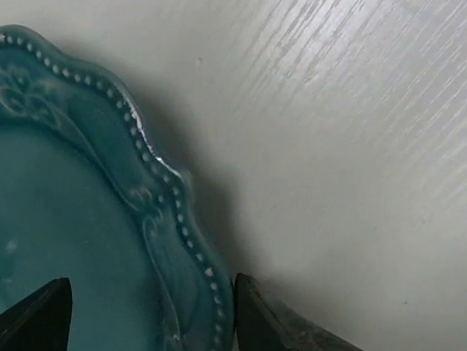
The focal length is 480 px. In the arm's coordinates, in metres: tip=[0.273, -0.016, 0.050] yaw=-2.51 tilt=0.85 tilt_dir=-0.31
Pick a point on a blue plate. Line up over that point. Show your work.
Blue plate: at (21, 177)
Where the gripper would land: (172, 277)
Error right in the picture: about -0.081 m
Error up in the picture: about 0.028 m
Picture right, in the arm's axes = (cos(yaw), sin(yaw)) = (cos(-2.51), sin(-2.51)) = (-0.807, -0.590)
Picture up, in the arm's axes = (-sin(yaw), cos(yaw)) = (0.590, -0.807)
Move = error right * picture right + error up * picture up = -0.081 * (-0.807, -0.590) + 0.028 * (0.590, -0.807) = (0.082, 0.025) m
New position = tip + move = (0.273, -0.016) + (0.082, 0.025) = (0.355, 0.009) m
Distance to move = sqrt(0.082^2 + 0.025^2) = 0.086 m
Lined up before the move (within 0.02 m)? 0.086 >= 0.02, so no
